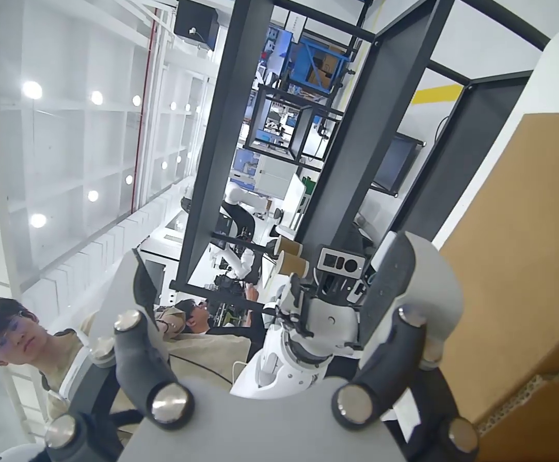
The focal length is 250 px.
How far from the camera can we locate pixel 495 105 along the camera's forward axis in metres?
0.67

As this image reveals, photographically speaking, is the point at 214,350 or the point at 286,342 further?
the point at 214,350

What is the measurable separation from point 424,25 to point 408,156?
1.10 m

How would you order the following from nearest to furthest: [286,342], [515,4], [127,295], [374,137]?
[127,295] → [286,342] → [374,137] → [515,4]

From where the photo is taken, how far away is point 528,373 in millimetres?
135

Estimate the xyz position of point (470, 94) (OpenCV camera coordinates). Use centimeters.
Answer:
(60.7, -43.0, 76.3)

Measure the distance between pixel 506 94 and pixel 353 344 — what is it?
818mm

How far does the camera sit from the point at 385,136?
498mm

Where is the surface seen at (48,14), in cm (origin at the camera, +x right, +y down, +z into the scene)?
(-299.7, -279.5, 278.5)

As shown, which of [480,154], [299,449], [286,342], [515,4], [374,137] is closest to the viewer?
[299,449]

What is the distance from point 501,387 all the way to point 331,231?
477mm

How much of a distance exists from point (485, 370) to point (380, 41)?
81.2cm

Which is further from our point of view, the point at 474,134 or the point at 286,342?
the point at 474,134

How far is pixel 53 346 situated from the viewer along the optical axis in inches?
31.05

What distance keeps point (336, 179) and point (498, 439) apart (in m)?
0.63

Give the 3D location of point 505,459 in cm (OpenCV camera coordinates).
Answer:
(15.9, 16.0, 16.5)

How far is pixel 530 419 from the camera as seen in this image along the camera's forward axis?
143mm

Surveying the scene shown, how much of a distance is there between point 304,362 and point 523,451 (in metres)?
0.22

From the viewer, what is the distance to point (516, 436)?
15.2cm

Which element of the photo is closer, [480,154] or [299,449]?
[299,449]

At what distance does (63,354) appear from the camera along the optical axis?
79.2cm

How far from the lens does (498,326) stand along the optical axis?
16.3 centimetres

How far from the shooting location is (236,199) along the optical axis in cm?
173.6
